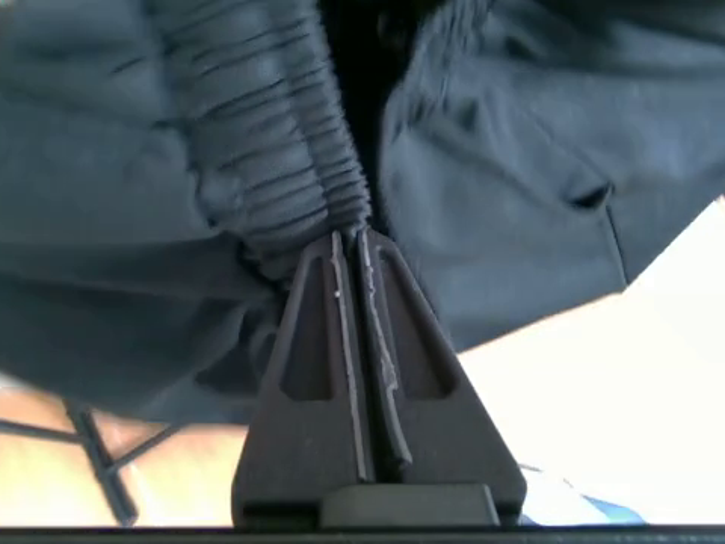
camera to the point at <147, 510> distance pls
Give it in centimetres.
About 105cm
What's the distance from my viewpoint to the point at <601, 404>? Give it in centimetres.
About 125cm
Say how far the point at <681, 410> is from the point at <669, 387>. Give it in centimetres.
About 6cm
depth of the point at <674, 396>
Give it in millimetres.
About 1266mm
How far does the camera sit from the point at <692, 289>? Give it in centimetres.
About 139cm
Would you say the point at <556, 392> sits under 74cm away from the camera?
No
